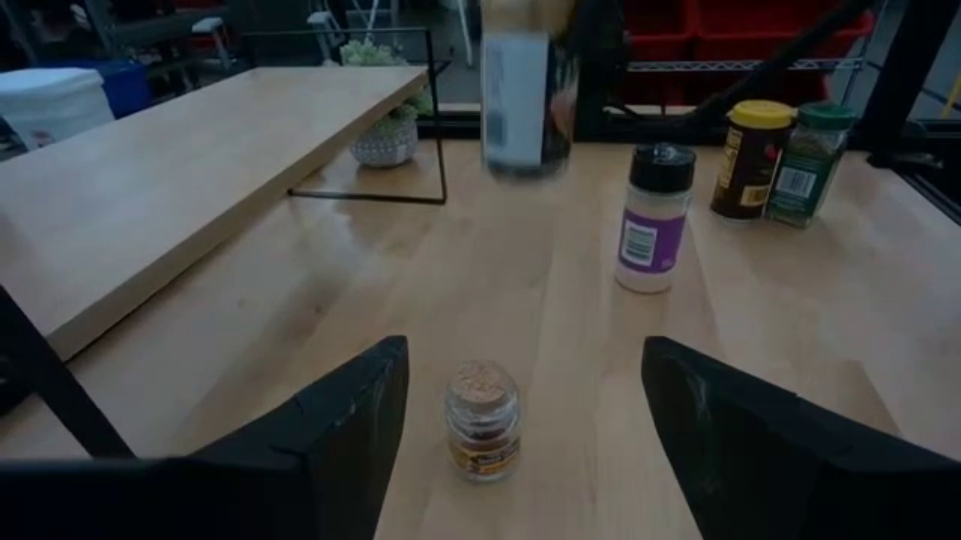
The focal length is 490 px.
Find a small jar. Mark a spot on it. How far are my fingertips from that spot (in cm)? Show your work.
Where the fingertips would meet: at (528, 359), depth: about 11.0 cm
Small jar: at (662, 164), depth: about 33.2 cm
Ahead = object depth - fingertip depth = 33.2 - 11.0 = 22.2 cm
Right of the fingertips: about 11.2 cm
Down from the fingertips: about -9.5 cm
Total distance = sqrt(ahead^2 + right^2 + down^2) = sqrt(22.2^2 + 11.2^2 + (-9.5)^2) = 26.6 cm
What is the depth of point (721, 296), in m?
0.385
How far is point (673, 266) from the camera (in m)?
0.386
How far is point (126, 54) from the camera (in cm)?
292.7
